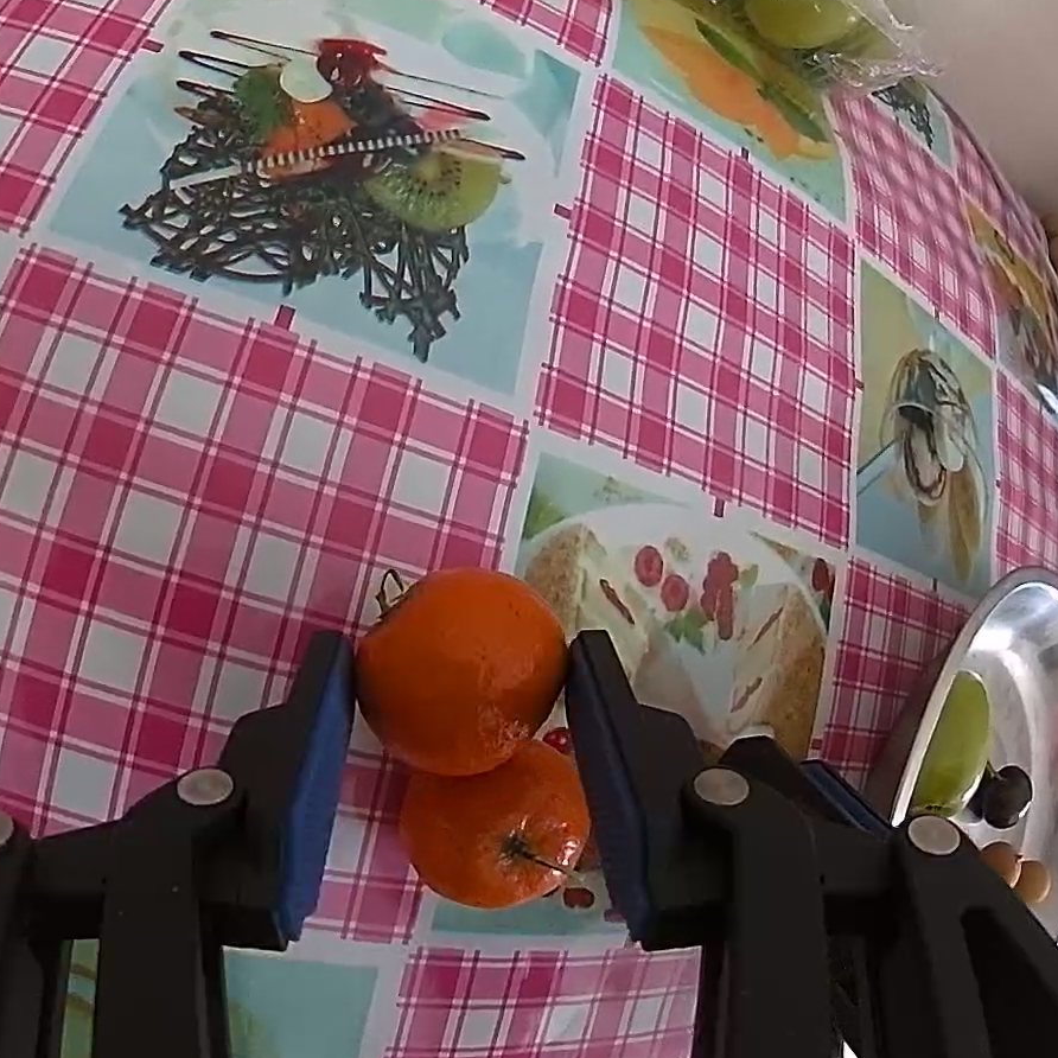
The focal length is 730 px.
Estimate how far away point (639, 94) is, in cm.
21.5
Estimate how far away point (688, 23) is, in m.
0.240
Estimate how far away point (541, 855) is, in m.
0.122
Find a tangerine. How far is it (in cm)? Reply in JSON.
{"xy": [459, 675], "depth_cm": 11.1}
